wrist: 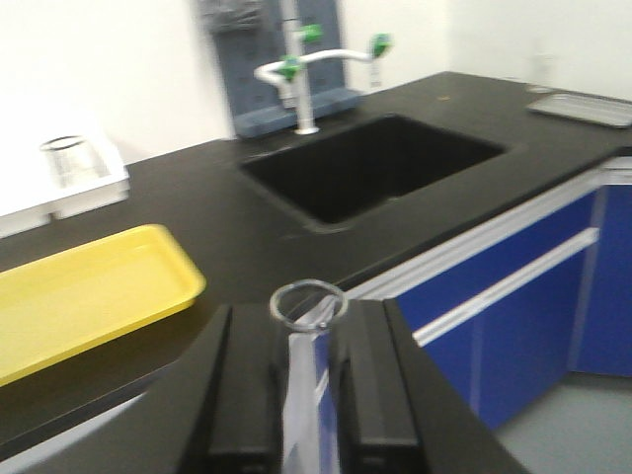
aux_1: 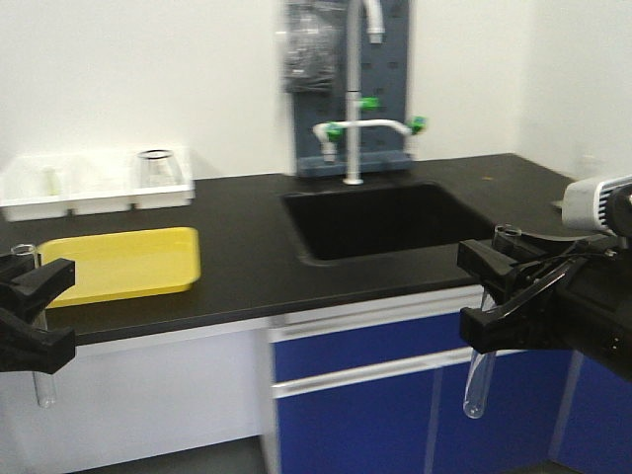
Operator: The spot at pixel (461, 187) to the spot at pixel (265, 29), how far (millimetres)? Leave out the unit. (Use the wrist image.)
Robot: 664
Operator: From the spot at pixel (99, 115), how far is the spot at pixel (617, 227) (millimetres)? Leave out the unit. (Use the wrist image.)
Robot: 1248
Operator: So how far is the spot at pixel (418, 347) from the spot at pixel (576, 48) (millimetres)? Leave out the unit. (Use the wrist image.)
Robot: 1511
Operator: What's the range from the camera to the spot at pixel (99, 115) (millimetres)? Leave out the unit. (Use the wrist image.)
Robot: 1170
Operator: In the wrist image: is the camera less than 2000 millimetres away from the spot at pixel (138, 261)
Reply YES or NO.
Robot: YES
